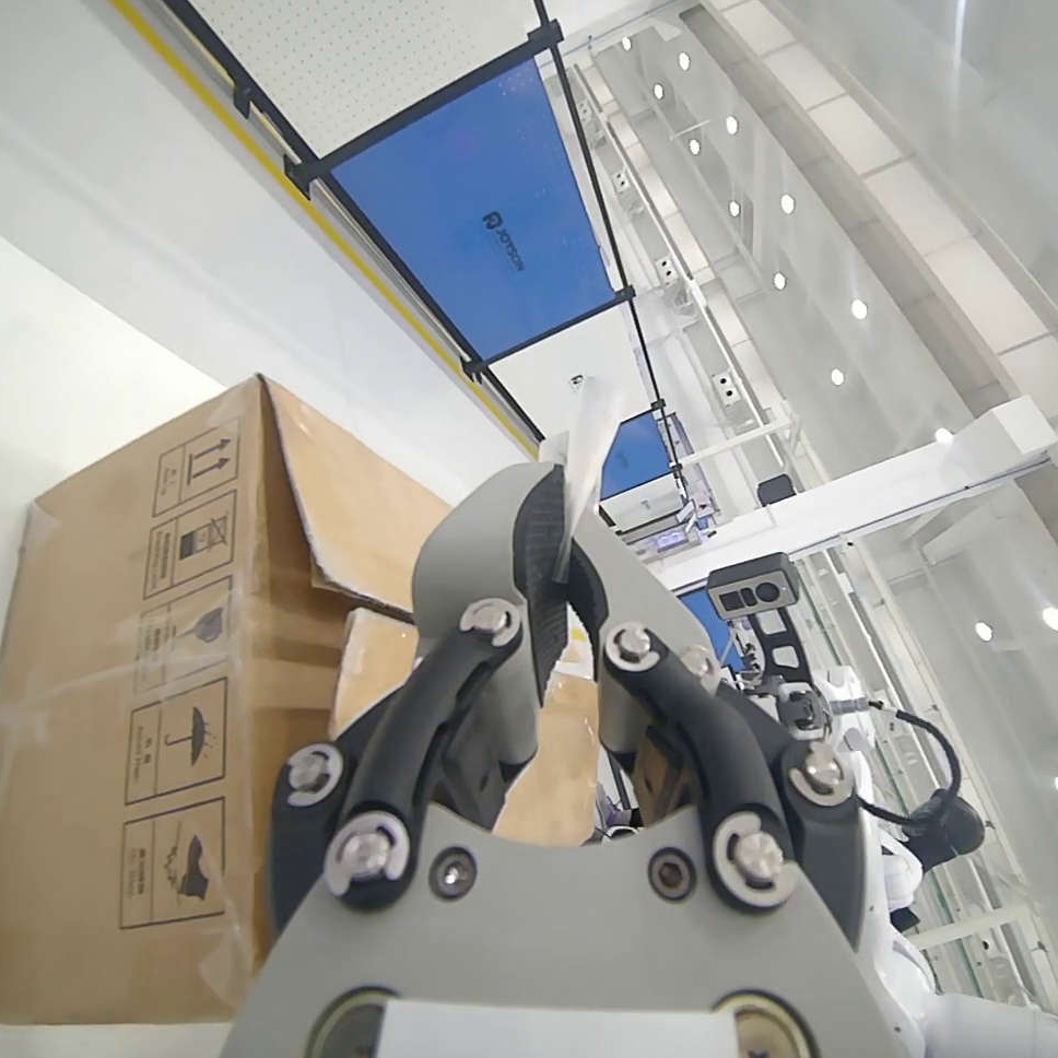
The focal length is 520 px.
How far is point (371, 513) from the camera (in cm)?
26.2
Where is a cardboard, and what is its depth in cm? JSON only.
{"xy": [214, 588], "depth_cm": 19.4}
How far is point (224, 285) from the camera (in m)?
1.39
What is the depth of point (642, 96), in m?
10.26
